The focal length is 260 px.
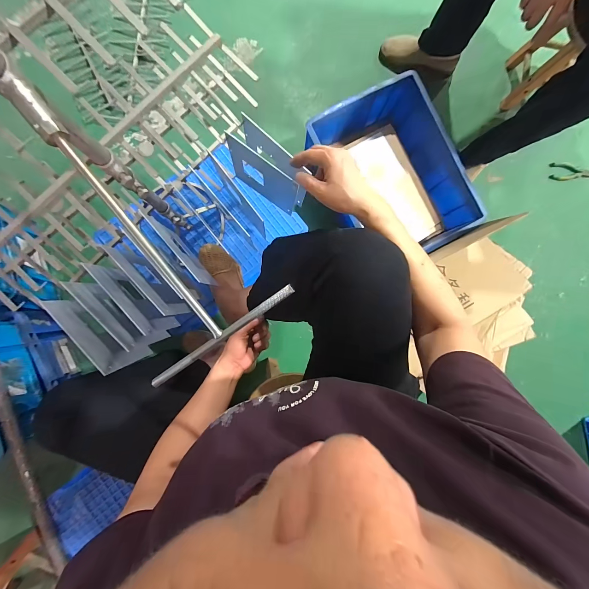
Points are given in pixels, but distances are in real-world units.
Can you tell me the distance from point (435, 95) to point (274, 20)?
653 millimetres

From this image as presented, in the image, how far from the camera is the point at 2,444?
0.562m

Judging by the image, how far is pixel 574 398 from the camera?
1.016 meters

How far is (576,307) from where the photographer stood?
980 millimetres

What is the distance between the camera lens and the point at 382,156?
2.698ft

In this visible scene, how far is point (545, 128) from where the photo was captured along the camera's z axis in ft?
2.171

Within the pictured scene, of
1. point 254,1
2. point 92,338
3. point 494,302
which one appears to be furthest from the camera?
point 254,1

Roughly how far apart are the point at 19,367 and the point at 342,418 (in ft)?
2.959

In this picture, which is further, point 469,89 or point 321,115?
point 469,89

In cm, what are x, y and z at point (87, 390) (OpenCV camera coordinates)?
(-36.0, 16.6, 45.7)

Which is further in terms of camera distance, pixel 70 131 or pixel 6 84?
pixel 70 131

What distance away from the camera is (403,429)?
21.8cm

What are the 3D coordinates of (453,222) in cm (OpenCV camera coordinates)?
(50.9, -23.0, 84.1)

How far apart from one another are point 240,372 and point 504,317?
855 mm

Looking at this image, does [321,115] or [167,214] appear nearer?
[167,214]

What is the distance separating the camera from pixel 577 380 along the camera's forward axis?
1.024 metres

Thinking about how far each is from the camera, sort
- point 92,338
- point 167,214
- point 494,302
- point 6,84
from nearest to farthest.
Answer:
1. point 6,84
2. point 92,338
3. point 167,214
4. point 494,302

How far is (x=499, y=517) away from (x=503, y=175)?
1224 millimetres

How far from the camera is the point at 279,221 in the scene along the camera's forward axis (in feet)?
2.417

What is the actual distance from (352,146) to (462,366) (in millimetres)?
809

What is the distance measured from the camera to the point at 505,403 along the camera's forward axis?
0.220 m

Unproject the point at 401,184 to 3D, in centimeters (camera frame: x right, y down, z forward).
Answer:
(33.6, -34.7, 82.6)

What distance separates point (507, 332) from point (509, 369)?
0.424m
